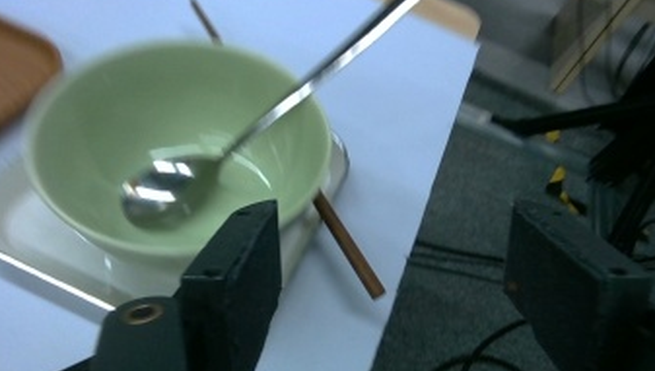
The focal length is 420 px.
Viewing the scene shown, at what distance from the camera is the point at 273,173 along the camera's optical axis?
0.237 m

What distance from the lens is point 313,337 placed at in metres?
0.205

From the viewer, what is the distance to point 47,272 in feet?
0.639

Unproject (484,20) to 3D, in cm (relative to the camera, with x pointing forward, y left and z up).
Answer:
(164.4, -62.3, 65.0)

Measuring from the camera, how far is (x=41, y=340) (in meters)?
0.186

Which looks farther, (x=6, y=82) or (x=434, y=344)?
(x=434, y=344)

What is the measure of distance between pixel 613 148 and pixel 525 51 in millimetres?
586

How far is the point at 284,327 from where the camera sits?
0.206 metres

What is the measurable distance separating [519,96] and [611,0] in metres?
0.363

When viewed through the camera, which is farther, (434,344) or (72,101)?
(434,344)

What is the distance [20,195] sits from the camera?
22.2cm

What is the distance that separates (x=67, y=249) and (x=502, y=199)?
1096 mm

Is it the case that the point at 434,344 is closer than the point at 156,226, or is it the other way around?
the point at 156,226

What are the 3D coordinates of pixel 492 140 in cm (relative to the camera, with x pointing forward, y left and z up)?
(125.6, -50.5, 13.6)

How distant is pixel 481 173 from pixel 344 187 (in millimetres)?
996

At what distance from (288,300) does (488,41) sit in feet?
5.243

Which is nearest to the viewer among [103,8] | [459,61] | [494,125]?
[103,8]

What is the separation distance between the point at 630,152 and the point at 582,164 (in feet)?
0.491

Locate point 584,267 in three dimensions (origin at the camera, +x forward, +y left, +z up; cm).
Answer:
(6.7, -4.3, -1.4)

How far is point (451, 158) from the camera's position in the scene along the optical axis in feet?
3.867

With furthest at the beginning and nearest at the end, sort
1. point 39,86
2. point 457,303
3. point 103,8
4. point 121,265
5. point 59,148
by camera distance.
1. point 457,303
2. point 103,8
3. point 39,86
4. point 121,265
5. point 59,148

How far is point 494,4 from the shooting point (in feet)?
5.669

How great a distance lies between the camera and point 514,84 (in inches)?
56.45
